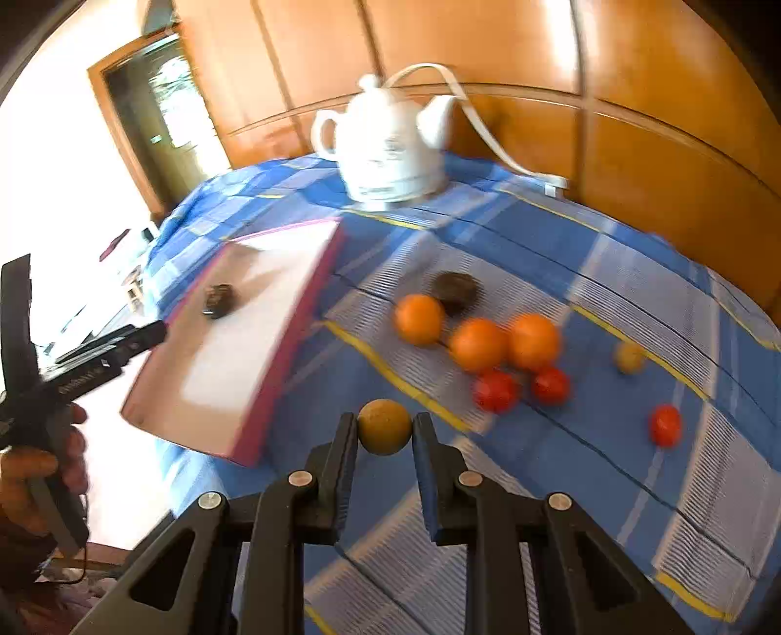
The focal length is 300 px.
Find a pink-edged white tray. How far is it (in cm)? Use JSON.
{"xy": [207, 389], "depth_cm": 24.8}
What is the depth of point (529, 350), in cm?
18.4
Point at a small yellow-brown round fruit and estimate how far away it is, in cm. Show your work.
Pixel: (383, 419)
Edges: (384, 399), (384, 455)
Span in pixels = 455 − 399 = 56 px
Actual span ≈ 2.2 cm
Distance = focal length × actual span / span in pixels = 300 × 2.2 / 56 = 11.8 cm
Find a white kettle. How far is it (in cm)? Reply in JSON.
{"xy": [389, 144], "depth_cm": 31.7}
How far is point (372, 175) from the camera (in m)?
0.35
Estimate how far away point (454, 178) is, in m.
0.42
